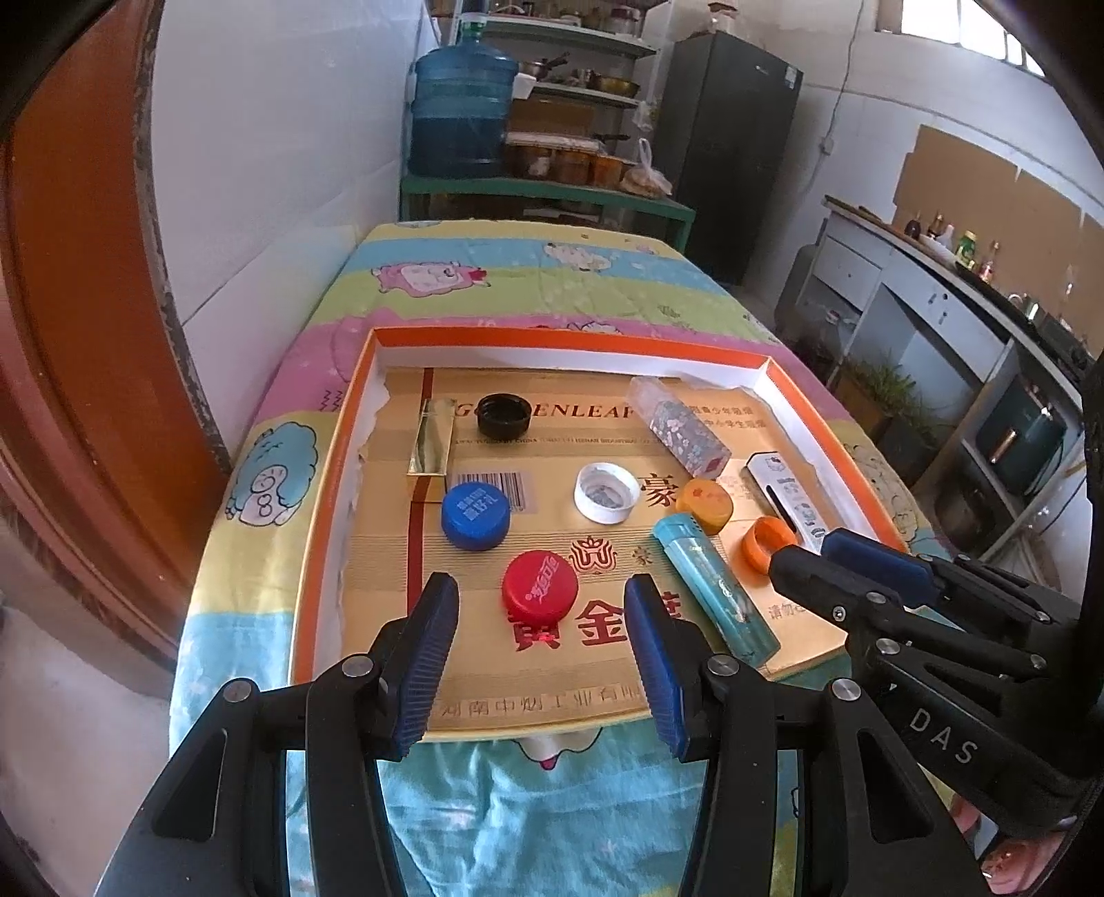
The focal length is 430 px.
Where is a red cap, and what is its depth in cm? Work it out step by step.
Position in the image: (538, 584)
Edge pixels: (530, 623), (549, 551)
Size in pixels = sqrt((549 - 530)^2 + (623 - 551)^2) = 74 px
Physical size: about 3.0 cm
Distance = focal length * physical size / size in pixels = 430 * 3.0 / 74 = 17.4 cm
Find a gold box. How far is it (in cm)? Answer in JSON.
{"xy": [427, 471], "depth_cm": 18.5}
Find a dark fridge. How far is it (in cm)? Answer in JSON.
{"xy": [722, 156], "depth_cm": 155.2}
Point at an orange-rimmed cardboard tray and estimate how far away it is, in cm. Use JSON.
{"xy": [515, 680], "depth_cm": 14.6}
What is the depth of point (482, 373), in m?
0.273
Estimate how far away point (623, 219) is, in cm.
204.0
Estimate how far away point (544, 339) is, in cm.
27.1
